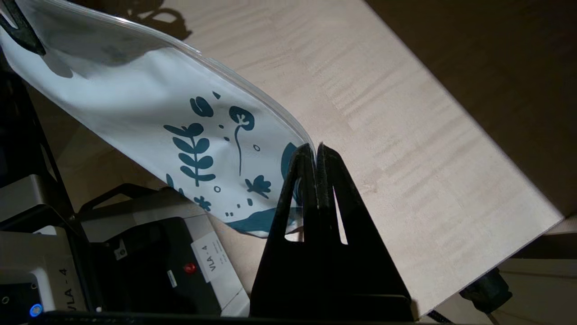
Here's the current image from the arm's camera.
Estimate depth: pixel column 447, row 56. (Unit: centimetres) Approximately 23.8 cm.
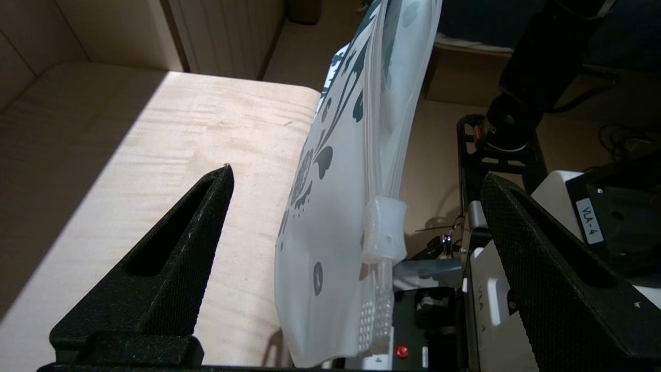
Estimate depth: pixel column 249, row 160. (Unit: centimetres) Approximately 35.1 cm.
